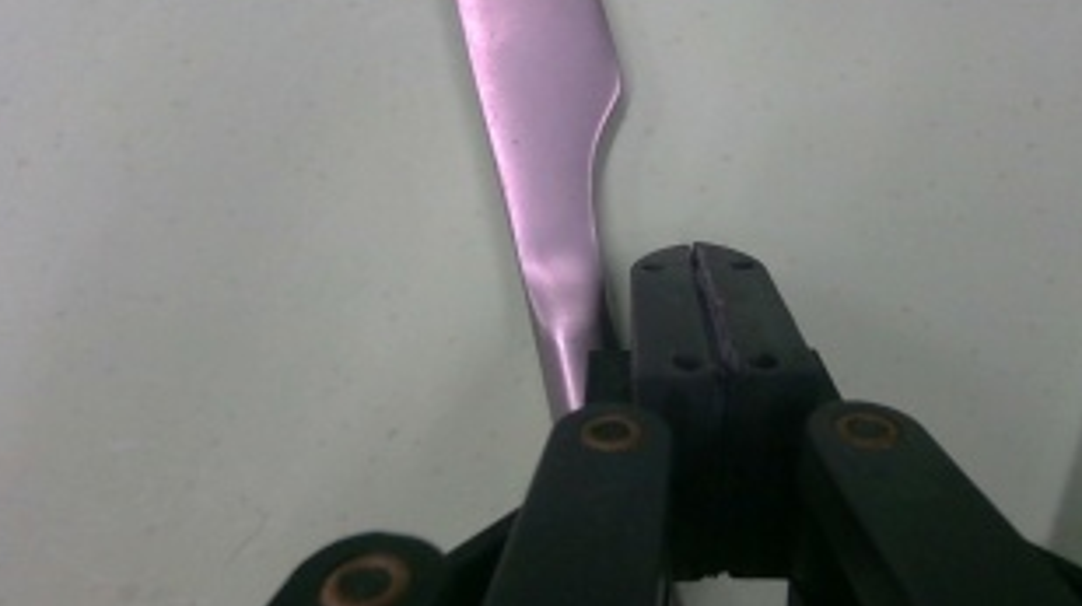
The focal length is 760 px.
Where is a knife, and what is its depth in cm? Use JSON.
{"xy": [541, 47], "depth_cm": 11.6}
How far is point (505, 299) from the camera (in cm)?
11.2
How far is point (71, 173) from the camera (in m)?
0.11
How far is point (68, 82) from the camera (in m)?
0.11
